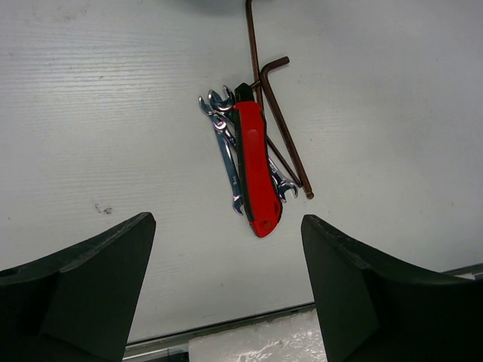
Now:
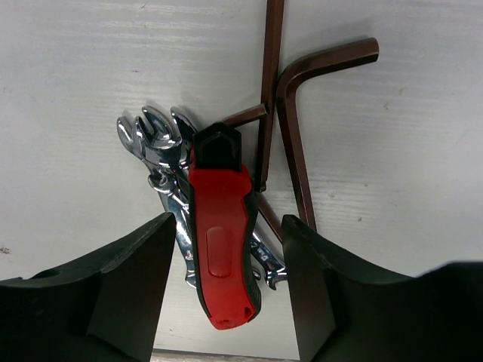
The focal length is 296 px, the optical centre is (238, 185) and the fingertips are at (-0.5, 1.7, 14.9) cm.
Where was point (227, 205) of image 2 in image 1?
[255, 116]
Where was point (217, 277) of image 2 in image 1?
[256, 169]
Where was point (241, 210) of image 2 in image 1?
[261, 119]
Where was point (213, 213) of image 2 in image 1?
[249, 121]
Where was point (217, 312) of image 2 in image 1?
[259, 213]
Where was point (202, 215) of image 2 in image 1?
[245, 123]
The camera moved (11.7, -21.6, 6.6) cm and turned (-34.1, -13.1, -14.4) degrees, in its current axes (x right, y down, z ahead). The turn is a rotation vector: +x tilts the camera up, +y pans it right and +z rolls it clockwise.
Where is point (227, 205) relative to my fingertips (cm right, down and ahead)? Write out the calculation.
In image 1: (255, 116)
Lens distortion: small
Corrected for the turn = (255, 116) rotated by (34.1, 13.1, 14.4) degrees = (406, -124)
Parallax in y = -124 − 205 = -329 px
Pixels from centre = -124 − 185 = -309 px
Depth = (focal length × move down − pixels from centre × move ahead) ÷ parallax = (296 × (-21.6) − (-309) × 6.6) ÷ (-329) = (-6393.6 − (-2039.4)) ÷ (-329) = -4354.2 ÷ (-329) = 13.2 cm
Right of the camera = (x − centre x) × depth ÷ focal length = (227 − 238) × 13.2 ÷ 296 = -0.5 cm
Down from the camera = (y − centre y) × depth ÷ focal length = (205 − 185) × 13.2 ÷ 296 = 0.9 cm
Offset = (right, down, depth) − fingertips = (-0.5, 0.9, 13.2) − (-0.5, 1.7, 14.9) = (0.0, -0.8, -1.7) cm
Between the fingers? no
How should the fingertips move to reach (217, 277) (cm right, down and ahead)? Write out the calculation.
In image 1: (256, 169)
Lens distortion: small
Corrected for the turn = (256, 169) rotated by (34.1, 13.1, 14.4) degrees = (373, -27)
Parallax in y = -27 − 277 = -304 px
Pixels from centre = -27 − 185 = -212 px
Depth = (focal length × move down − pixels from centre × move ahead) ÷ parallax = (296 × (-21.6) − (-212) × 6.6) ÷ (-304) = (-6393.6 − (-1399.2)) ÷ (-304) = -4994.4 ÷ (-304) = 16.4 cm
Right of the camera = (x − centre x) × depth ÷ focal length = (217 − 238) × 16.4 ÷ 296 = -1.2 cm
Down from the camera = (y − centre y) × depth ÷ focal length = (277 − 185) × 16.4 ÷ 296 = 5.1 cm
Offset = (right, down, depth) − fingertips = (-1.2, 5.1, 16.4) − (-0.5, 1.7, 14.9) = (-0.7, 3.4, 1.5) cm
Between the fingers? no
